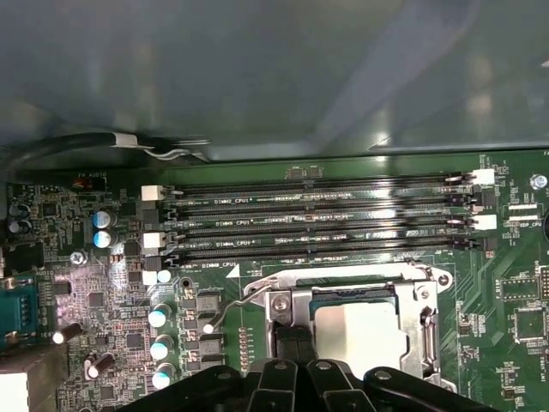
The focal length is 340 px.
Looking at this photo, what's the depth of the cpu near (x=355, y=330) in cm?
15.9
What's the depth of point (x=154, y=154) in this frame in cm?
13.7
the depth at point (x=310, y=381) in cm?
10.7
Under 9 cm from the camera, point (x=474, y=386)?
no
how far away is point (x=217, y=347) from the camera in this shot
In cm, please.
15.7
